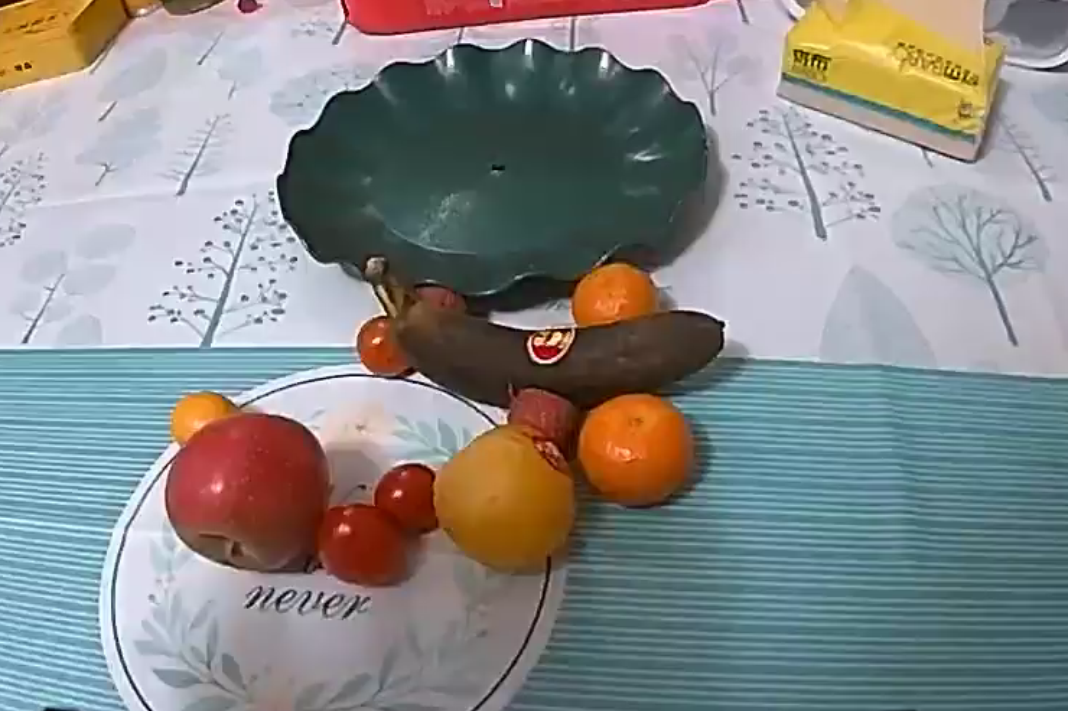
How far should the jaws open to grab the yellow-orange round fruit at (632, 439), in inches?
Probably around 1.8 inches.
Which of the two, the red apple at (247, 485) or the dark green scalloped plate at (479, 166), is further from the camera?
The more distant is the dark green scalloped plate.
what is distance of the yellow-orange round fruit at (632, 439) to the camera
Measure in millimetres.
It's 337 millimetres away.
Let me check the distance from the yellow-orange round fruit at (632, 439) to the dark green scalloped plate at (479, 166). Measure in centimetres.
About 23.0 centimetres.
